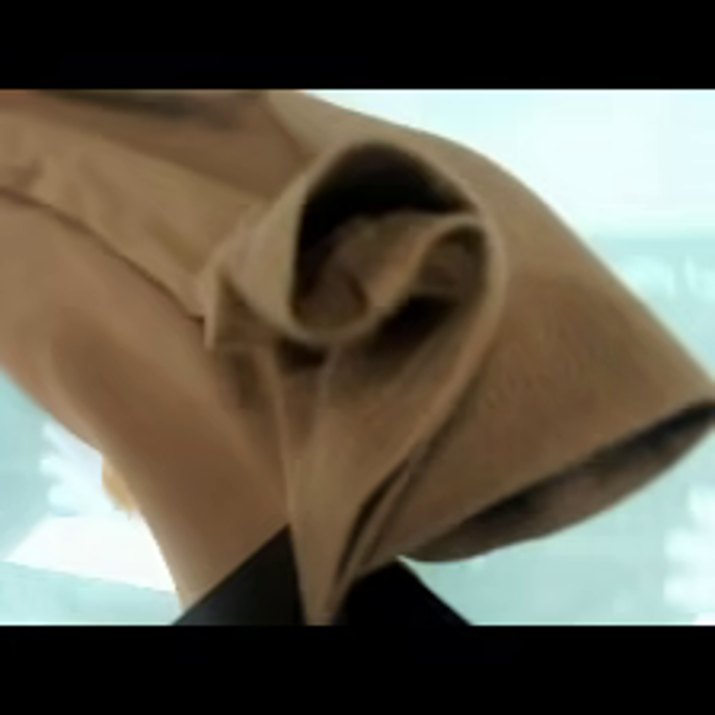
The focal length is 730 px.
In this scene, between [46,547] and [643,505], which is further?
[46,547]

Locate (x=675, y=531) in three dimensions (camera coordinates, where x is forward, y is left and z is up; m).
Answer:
(0.302, -0.150, -0.055)

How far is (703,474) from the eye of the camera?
29.0 centimetres

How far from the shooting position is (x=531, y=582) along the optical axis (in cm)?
33.4

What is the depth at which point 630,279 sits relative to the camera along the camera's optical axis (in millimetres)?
273

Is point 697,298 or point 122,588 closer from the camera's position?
point 697,298

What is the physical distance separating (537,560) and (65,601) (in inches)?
11.58

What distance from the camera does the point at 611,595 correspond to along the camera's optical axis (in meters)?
0.323

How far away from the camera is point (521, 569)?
1.096ft

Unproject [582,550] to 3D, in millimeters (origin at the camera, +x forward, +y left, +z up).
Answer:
(321, -119, -67)

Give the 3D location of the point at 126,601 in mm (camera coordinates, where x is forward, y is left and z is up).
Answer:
(441, 111, -123)

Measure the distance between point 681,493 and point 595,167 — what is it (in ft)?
0.440

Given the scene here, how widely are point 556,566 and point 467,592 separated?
0.147 feet

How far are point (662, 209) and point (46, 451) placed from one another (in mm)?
334

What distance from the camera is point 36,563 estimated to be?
0.459 metres

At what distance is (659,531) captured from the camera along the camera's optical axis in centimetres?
30.5

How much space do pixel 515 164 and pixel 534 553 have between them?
0.554 ft

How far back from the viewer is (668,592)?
31.2 cm

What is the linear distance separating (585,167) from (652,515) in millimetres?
144

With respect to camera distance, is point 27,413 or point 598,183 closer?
point 598,183

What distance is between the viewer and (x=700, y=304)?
0.267m
